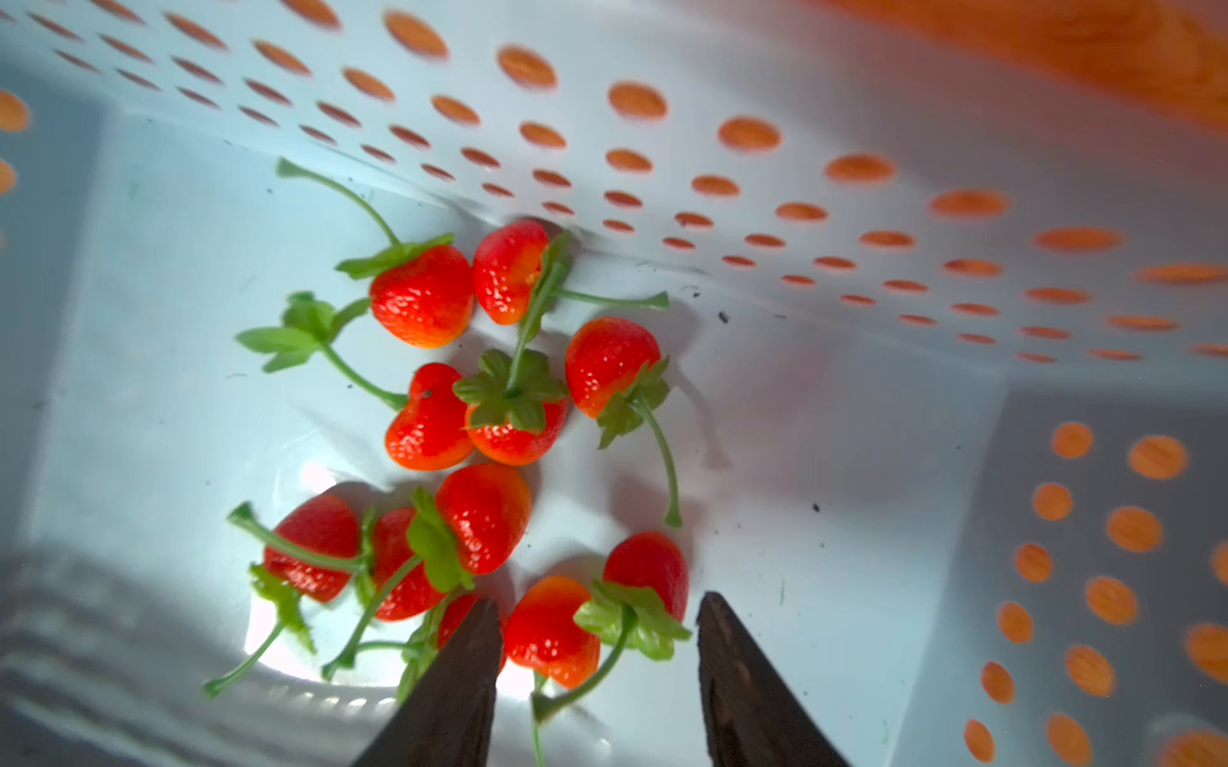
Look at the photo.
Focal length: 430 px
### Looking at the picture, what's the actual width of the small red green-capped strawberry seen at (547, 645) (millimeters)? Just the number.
25

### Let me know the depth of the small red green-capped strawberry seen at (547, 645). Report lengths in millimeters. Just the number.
115

